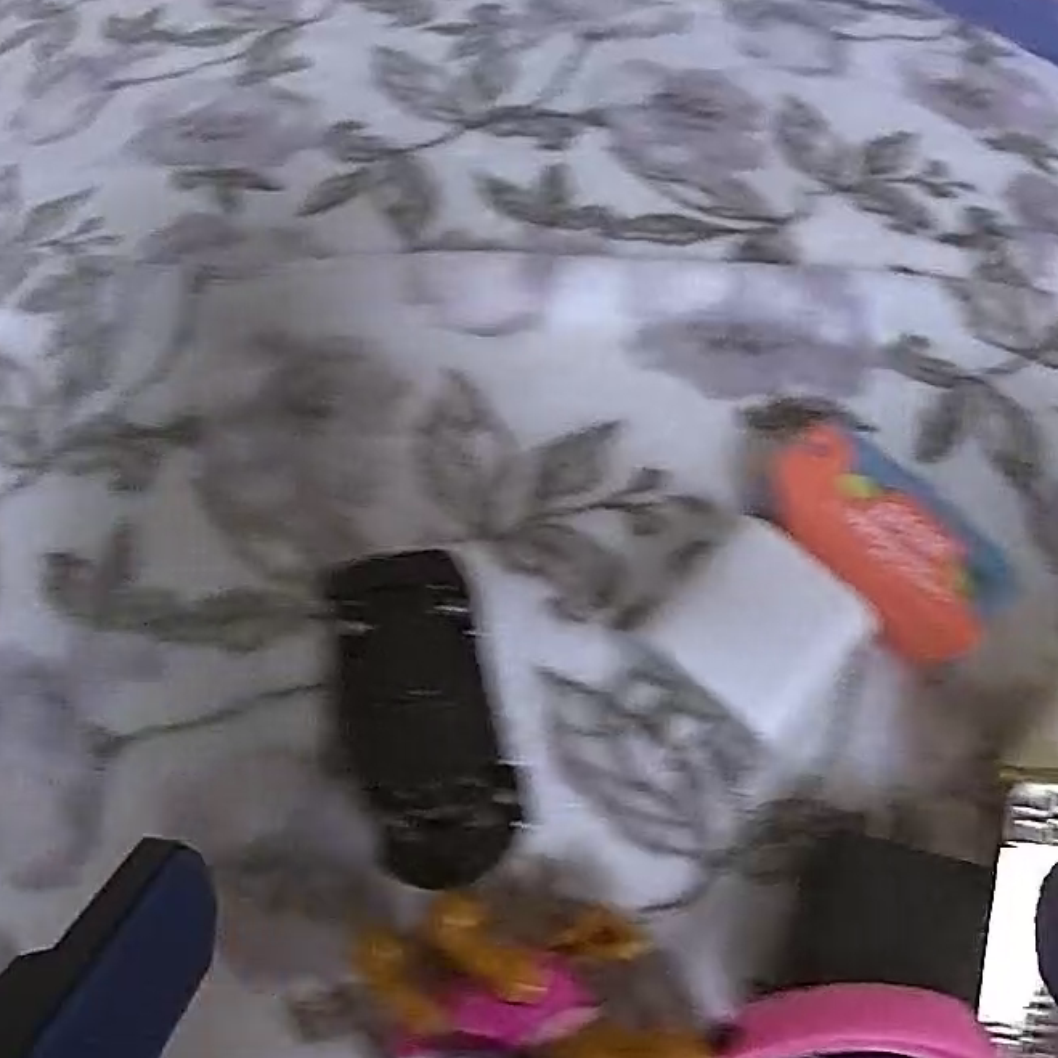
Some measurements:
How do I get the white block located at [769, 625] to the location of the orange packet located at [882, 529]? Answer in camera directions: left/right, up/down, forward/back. right 32 mm; up 22 mm; forward 20 mm
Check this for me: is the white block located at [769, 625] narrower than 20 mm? no
